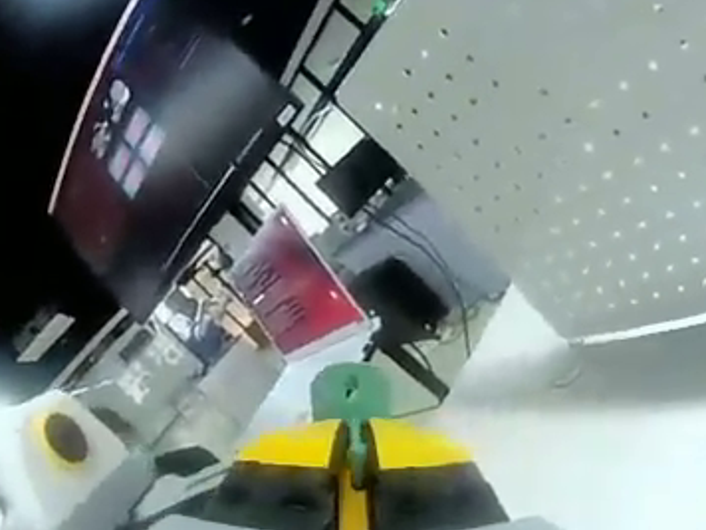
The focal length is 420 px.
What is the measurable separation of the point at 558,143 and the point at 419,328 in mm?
2545

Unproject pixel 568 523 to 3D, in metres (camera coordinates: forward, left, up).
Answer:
(0.263, -0.173, -0.215)

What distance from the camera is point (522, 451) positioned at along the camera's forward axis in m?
0.374

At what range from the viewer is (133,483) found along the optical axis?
0.506 feet

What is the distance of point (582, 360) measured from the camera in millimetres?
401

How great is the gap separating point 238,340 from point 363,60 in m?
4.504

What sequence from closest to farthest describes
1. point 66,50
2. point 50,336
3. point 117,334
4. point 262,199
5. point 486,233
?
point 486,233
point 66,50
point 50,336
point 117,334
point 262,199

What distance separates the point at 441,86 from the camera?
0.970 feet

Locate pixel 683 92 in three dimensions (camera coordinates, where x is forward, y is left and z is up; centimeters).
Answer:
(18.0, -20.2, 9.8)

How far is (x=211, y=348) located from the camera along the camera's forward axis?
15.873 feet

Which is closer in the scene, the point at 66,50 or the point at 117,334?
the point at 66,50

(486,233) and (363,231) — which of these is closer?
(486,233)

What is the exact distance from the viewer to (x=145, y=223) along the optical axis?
68.8cm

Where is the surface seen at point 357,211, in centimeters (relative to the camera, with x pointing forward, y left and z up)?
(294.9, -3.6, 37.6)

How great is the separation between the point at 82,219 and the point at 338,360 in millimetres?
595

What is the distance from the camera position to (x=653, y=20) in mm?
163

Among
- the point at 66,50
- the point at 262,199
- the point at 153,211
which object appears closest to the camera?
the point at 153,211

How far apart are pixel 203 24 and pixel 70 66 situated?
226.6cm

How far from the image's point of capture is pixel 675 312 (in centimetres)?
30.0

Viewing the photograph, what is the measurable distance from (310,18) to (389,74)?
14.127ft

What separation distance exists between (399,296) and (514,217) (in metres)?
2.415

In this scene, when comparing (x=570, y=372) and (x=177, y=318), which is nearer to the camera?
(x=570, y=372)

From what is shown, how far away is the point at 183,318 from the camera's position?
5.222 meters
